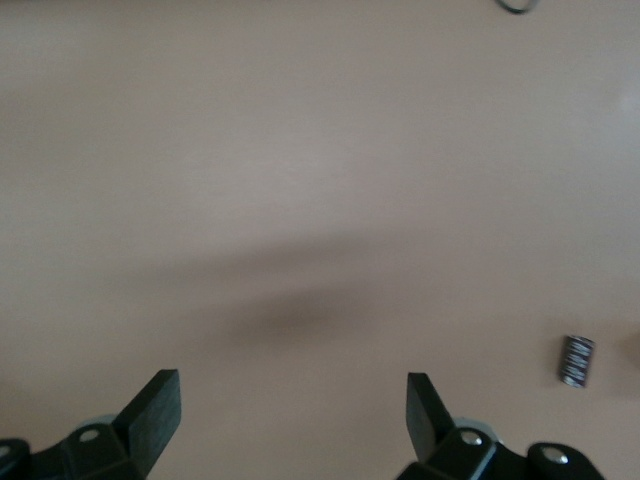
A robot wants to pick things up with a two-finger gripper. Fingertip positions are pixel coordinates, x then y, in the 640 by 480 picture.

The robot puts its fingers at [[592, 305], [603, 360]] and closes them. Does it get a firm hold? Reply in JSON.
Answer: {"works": false, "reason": "misses"}

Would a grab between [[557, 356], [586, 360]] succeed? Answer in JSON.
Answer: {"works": true}

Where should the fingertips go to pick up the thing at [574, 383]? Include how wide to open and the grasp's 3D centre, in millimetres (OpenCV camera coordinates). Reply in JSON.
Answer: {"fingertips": [[549, 358], [593, 363]], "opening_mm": 66, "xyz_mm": [332, 160, 512]}

